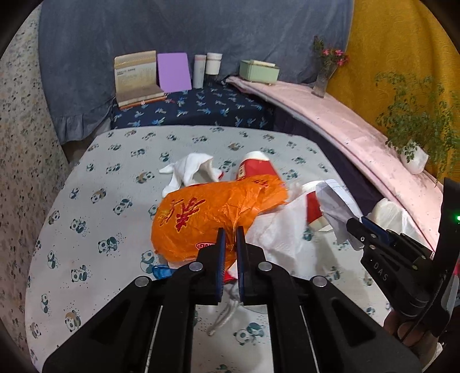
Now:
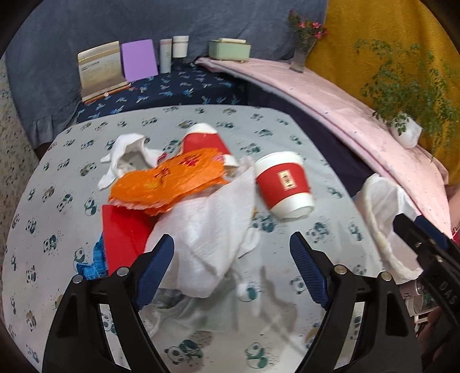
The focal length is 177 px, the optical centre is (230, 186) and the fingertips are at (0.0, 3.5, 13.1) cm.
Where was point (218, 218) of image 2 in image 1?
[286, 229]
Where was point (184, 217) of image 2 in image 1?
[262, 226]
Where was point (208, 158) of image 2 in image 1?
[276, 185]
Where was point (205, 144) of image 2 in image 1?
[261, 169]
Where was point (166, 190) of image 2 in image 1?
[247, 207]
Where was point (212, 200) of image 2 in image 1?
[280, 215]
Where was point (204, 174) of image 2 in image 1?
[277, 197]
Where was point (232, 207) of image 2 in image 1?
[294, 221]
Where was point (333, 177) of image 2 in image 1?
[352, 201]
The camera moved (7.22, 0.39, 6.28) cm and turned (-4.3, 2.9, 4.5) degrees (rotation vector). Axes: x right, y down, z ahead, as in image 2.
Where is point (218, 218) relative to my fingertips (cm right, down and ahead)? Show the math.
Match in image 1: (286, 229)
Lens distortion: too large to triangulate
Estimated depth ≈ 15.0 cm
Right of the camera = (x − centre x) × depth ÷ focal length = (218 − 230) × 15.0 ÷ 177 = -1.0 cm
Down from the camera = (y − centre y) × depth ÷ focal length = (218 − 186) × 15.0 ÷ 177 = 2.7 cm
Offset = (right, down, depth) − fingertips = (-1.0, 2.7, 15.0) − (0.0, 3.5, 13.1) = (-1.0, -0.8, 1.9) cm
Is that point where the fingertips would close? no
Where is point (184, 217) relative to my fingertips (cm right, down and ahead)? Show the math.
Match in image 1: (262, 226)
Lens distortion: small
Corrected for the turn = (262, 226) rotated by (4.3, -2.9, -4.5) degrees = (255, 210)
Disparity in x = 255 − 184 = 71 px
Pixels from centre = 255 − 230 = 25 px
Depth = (focal length × move right − pixels from centre × move ahead) ÷ disparity = (177 × 7.22 − 25 × 6.28) ÷ 71 = (1277.94 − 157) ÷ 71 = 1120.94 ÷ 71 = 15.8 cm
Right of the camera ≈ -4.2 cm
Down from the camera ≈ 2.9 cm
Offset = (right, down, depth) − fingertips = (-4.2, 2.9, 15.8) − (0.0, 3.5, 13.1) = (-4.2, -0.6, 2.7) cm
Is that point where the fingertips would close? no
